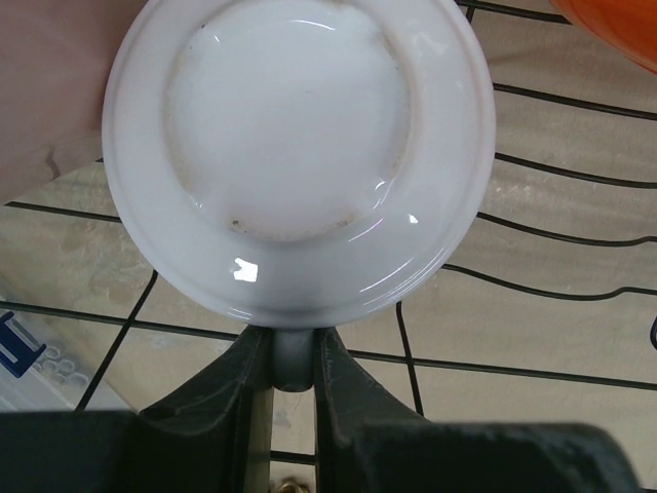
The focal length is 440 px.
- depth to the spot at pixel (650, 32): 93 mm.
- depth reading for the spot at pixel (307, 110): 109 mm.
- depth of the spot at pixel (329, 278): 114 mm.
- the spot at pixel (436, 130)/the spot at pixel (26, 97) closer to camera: The spot at pixel (26, 97).
